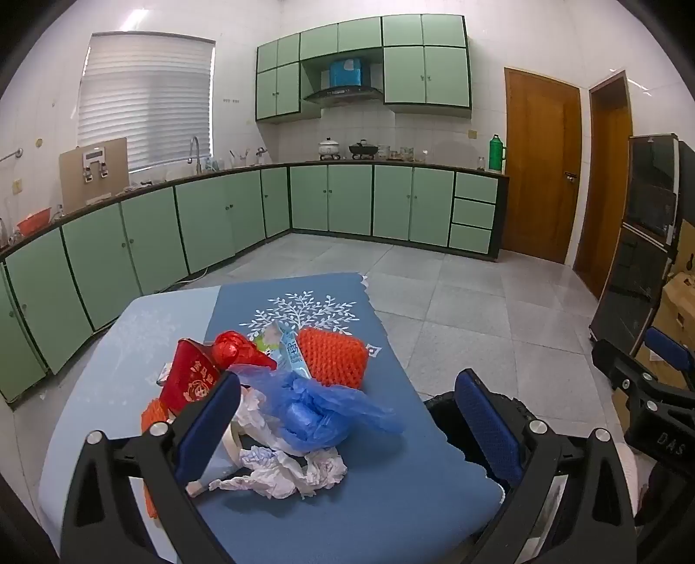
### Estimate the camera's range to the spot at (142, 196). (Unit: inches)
Somewhere near 48 in.

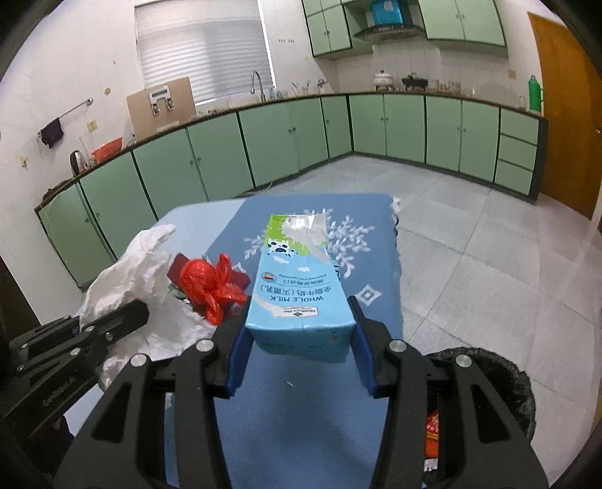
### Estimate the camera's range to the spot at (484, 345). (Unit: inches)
Somewhere near 22 in.

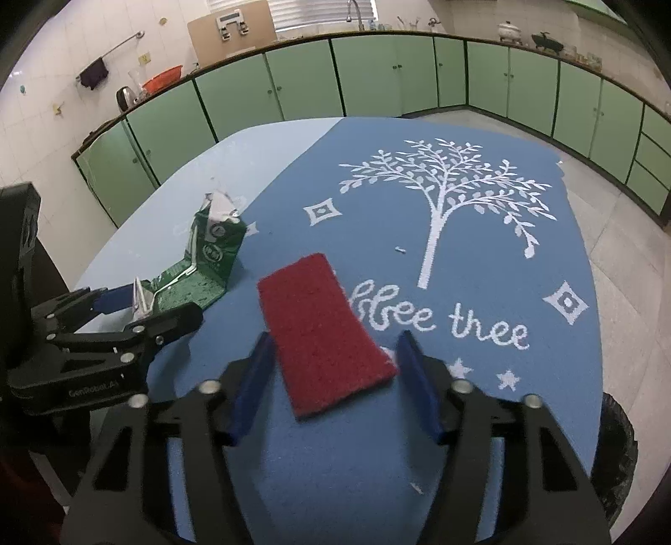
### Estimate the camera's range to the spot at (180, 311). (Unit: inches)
Somewhere near 5 in.

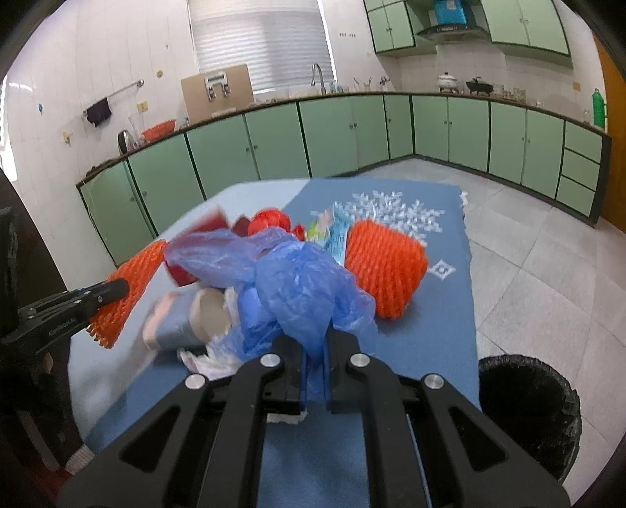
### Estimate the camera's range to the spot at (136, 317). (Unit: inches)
Somewhere near 10 in.

